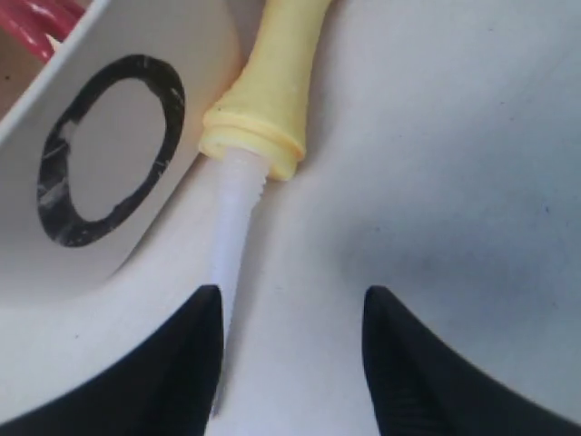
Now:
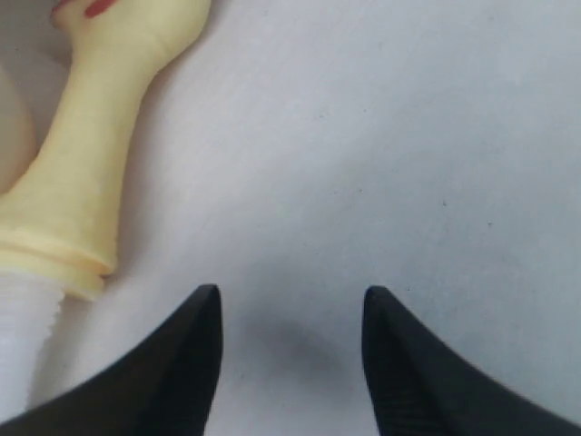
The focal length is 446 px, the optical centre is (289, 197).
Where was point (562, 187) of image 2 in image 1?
out of view
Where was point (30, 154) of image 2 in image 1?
[240, 62]
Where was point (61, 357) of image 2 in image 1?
[261, 224]
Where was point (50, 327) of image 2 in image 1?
[259, 194]
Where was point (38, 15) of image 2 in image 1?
out of view
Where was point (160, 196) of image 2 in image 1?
[336, 102]
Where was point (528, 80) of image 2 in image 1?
out of view
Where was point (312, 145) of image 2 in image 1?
[483, 54]
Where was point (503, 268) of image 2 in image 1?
out of view
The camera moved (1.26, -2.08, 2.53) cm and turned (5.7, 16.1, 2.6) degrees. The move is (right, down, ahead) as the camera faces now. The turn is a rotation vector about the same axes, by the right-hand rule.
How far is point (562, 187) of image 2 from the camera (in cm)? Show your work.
Same point in image 1: out of view, so can't triangulate
Depth by eye ≈ 18.3 cm
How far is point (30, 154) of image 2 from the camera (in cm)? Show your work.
Same point in image 1: (240, 62)
Lens distortion: small
With the camera's turn undone = (240, 62) rotated by (-5.7, -16.1, -2.6) degrees = (103, 107)
Shift in x = 103 − 30 = 73 px
Pixels from centre = 103 − 289 = -186 px
Depth = (focal length × move right − pixels from centre × move ahead) ÷ shift = (446 × 1.26 − (-186) × 2.53) ÷ 73 = (561.96 − (-470.58)) ÷ 73 = 1032.54 ÷ 73 = 14.1 cm
